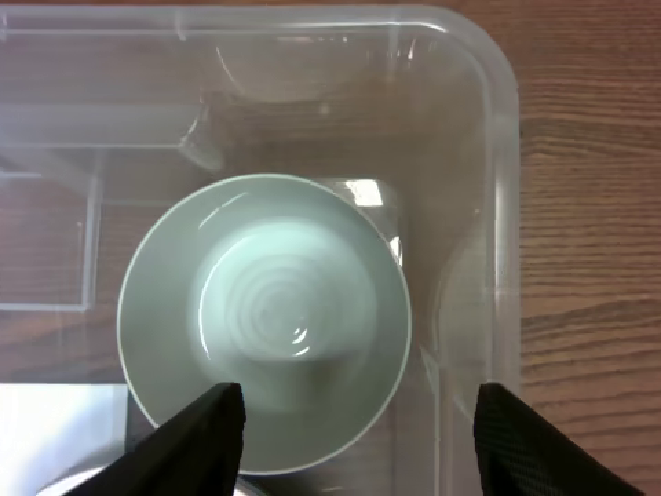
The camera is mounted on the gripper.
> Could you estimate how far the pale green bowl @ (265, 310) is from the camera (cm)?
It's roughly 23.2 cm from the lens.
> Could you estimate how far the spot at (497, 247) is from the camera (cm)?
It's roughly 11.3 cm from the lens.
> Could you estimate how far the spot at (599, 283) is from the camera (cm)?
It's roughly 23.3 cm from the lens.
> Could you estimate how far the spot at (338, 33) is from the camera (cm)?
It's roughly 12.1 cm from the lens.
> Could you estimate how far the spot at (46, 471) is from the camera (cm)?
It's roughly 24.8 cm from the lens.
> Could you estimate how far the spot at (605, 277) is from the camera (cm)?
It's roughly 23.3 cm from the lens.
